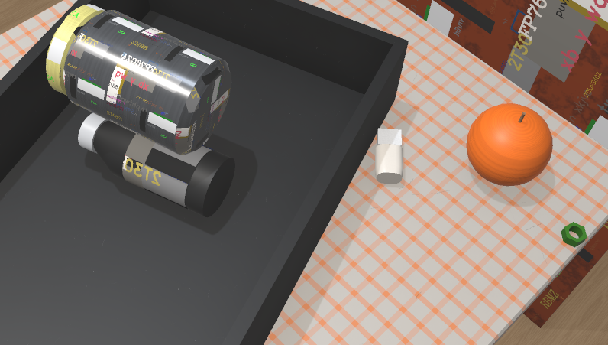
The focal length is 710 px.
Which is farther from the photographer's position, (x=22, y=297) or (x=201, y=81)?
(x=22, y=297)

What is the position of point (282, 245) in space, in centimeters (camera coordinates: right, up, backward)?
(-1.4, -4.8, -47.1)

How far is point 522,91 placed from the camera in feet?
2.14

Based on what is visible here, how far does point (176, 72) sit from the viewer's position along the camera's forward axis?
0.48 m

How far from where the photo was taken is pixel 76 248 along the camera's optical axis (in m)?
0.54

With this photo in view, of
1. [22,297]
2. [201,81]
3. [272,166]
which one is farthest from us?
[272,166]

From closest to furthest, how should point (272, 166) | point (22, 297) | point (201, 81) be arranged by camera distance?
1. point (201, 81)
2. point (22, 297)
3. point (272, 166)

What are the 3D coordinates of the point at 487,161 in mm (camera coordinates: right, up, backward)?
(144, 8, -559)

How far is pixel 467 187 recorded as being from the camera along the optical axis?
593 millimetres

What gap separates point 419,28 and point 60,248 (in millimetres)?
386

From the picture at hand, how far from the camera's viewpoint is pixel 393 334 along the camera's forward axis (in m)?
0.52

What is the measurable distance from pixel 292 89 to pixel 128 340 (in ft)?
0.85

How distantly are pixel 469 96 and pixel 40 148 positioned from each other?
1.234 feet

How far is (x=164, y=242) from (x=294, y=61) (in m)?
0.21

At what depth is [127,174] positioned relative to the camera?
547 mm

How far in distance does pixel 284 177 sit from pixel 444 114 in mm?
158

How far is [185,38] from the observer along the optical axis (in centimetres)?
66.7

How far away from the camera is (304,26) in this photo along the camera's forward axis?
606mm

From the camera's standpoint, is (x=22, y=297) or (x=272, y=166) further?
(x=272, y=166)

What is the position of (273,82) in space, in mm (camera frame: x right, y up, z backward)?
(-28, 81, -642)

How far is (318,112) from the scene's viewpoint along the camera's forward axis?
2.053 feet

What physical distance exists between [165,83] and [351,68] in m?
0.19
